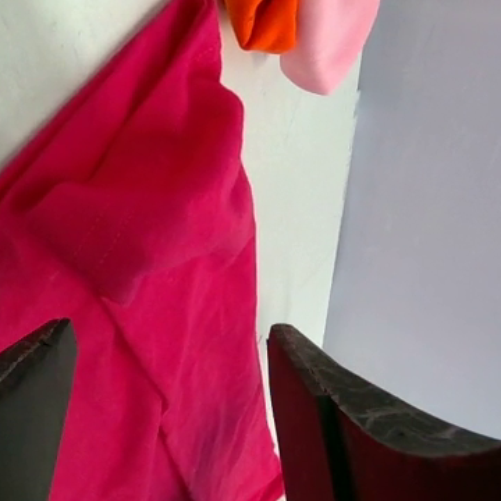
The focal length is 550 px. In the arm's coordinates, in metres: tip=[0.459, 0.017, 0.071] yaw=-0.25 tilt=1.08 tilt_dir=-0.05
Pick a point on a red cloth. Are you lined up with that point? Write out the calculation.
Red cloth: at (117, 224)
Where the gripper would land, going straight down: (51, 285)
Offset right in the picture ≈ 0.010 m
Offset up in the picture ≈ 0.023 m
Picture right, in the arm's axes = (cos(yaw), sin(yaw)) = (cos(-0.25), sin(-0.25)) = (0.969, -0.247)
Picture up, in the arm's axes = (-sin(yaw), cos(yaw)) = (0.247, 0.969)
Move = offset right · picture right + offset up · picture up = 0.010 · (0.969, -0.247) + 0.023 · (0.247, 0.969) = (0.015, 0.020) m
Goal = tip + move = (0.459, 0.017) + (0.015, 0.020) = (0.474, 0.037) m
Length of the move = √(0.015² + 0.020²) = 0.025 m
Lined up (within 0.02 m)? 0.025 ≥ 0.02, so no
